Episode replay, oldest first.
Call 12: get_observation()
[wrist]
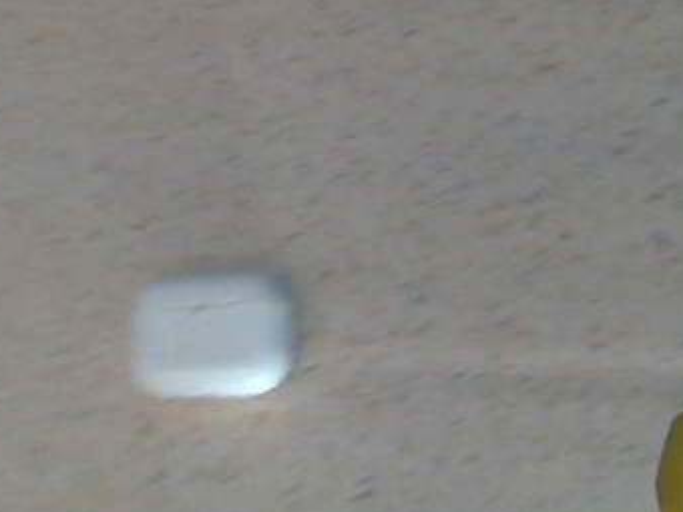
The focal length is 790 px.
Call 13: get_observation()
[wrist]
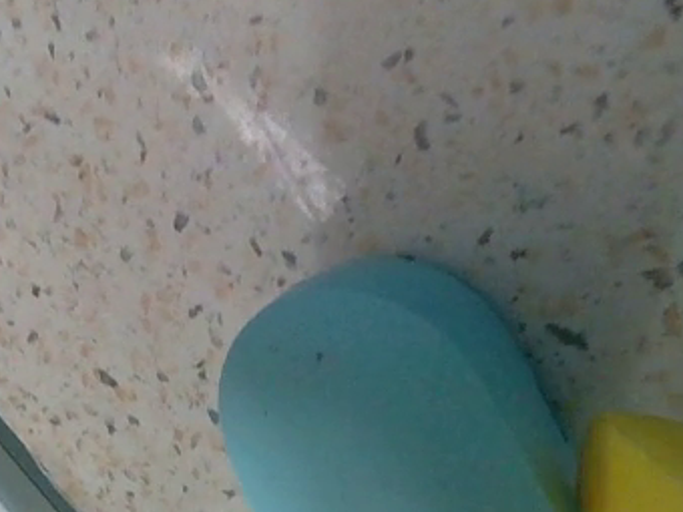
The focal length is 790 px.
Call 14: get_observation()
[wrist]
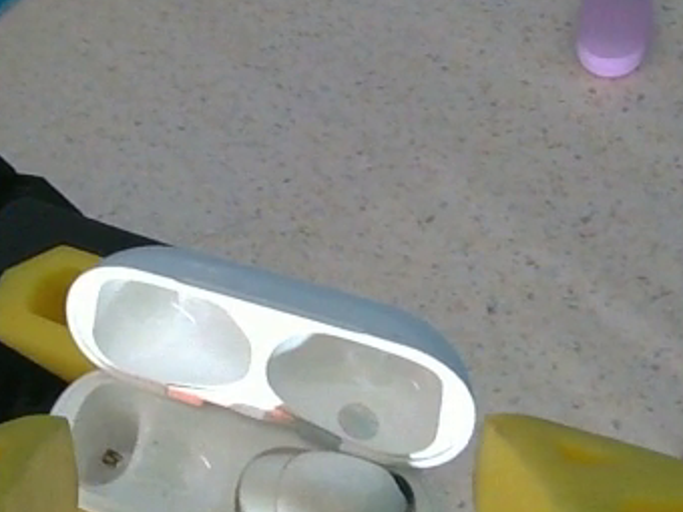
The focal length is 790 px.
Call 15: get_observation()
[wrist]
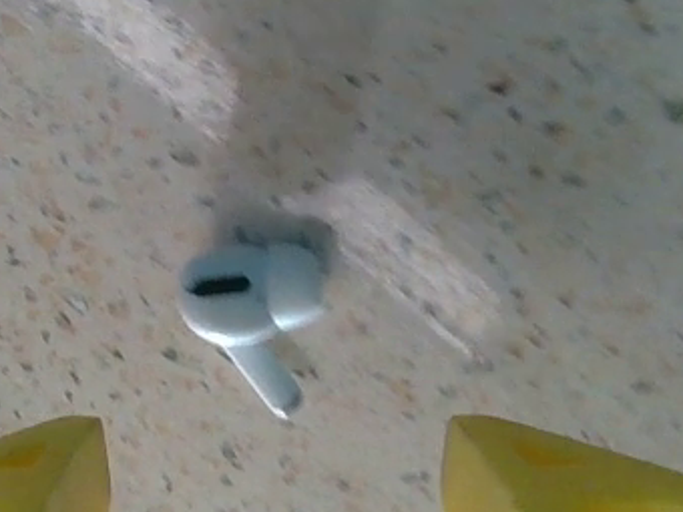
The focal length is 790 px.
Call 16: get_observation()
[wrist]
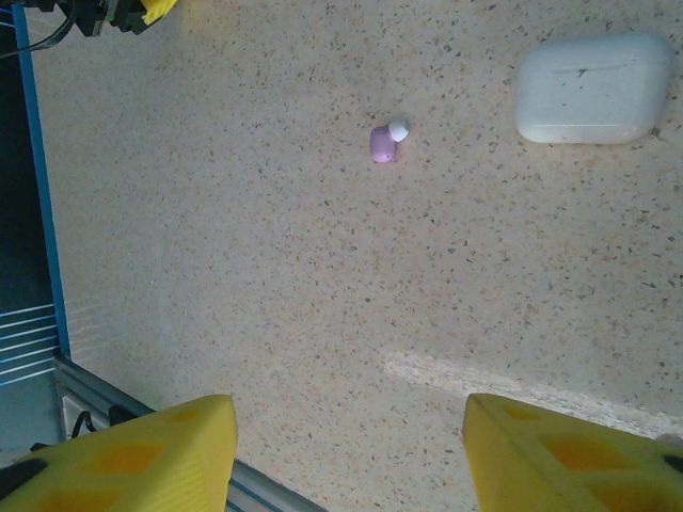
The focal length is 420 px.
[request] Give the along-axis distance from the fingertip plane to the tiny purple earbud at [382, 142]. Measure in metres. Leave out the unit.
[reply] 0.19
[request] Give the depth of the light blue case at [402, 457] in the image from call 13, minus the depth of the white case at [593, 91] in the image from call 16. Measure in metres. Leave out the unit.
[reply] -0.08
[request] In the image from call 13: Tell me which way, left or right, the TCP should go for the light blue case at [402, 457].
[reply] right
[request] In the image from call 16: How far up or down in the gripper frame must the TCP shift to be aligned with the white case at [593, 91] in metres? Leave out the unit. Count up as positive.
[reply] +0.06
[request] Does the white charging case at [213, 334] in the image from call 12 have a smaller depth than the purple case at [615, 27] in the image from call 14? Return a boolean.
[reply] True
